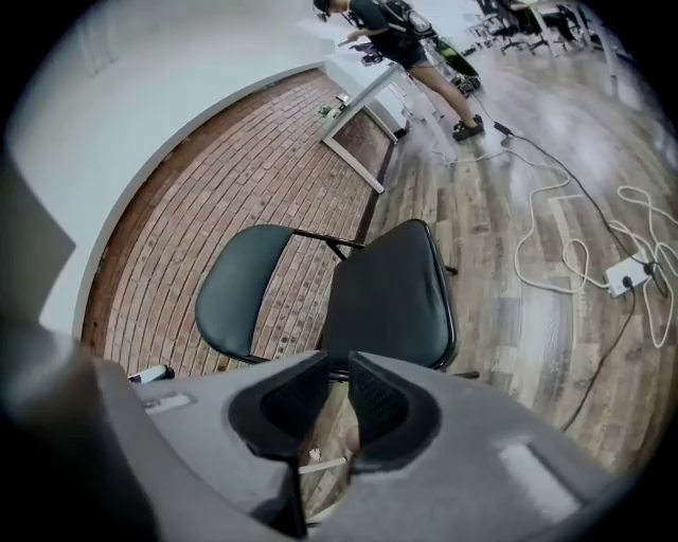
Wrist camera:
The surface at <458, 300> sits 23.1 inches from the camera.
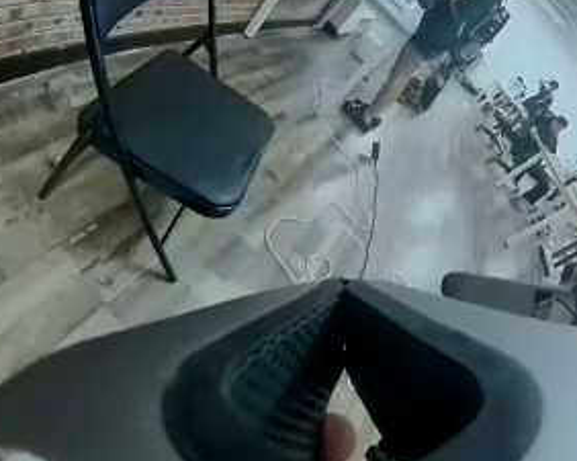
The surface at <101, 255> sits 34.1 inches from the camera.
